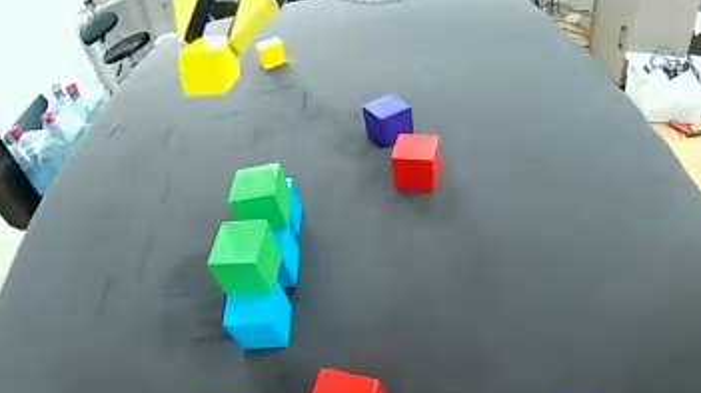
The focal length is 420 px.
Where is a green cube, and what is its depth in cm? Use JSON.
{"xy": [246, 250], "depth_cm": 21.1}
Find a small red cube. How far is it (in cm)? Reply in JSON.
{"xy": [414, 156], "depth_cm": 29.1}
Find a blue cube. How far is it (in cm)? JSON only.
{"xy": [258, 320], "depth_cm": 21.9}
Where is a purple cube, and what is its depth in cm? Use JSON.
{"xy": [388, 116], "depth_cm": 32.5}
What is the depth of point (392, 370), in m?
0.23
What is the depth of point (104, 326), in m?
0.26
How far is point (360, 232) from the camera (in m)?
0.29
